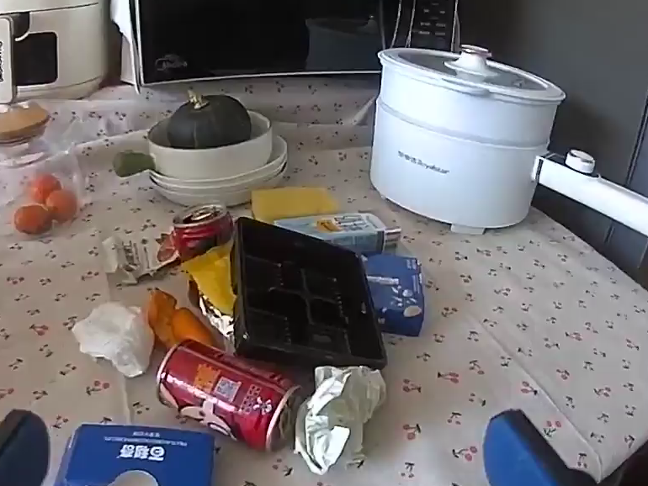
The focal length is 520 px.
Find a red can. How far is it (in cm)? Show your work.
Pixel: (226, 392)
Edges: (212, 428), (240, 359)
Span in the image = √((240 - 212)² + (428 - 359)²) = 74 px
Physical span ≈ 4.8 cm
Depth = focal length × physical span / span in the image = 520 × 4.8 / 74 = 33.7 cm
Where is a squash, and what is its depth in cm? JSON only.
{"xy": [210, 122], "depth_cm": 57.4}
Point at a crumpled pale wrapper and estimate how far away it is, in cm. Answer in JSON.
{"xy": [336, 415], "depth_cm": 29.2}
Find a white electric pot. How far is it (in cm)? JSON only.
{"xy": [464, 138], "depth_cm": 50.8}
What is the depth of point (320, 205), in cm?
54.2
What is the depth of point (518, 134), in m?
0.498
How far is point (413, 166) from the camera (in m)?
0.556
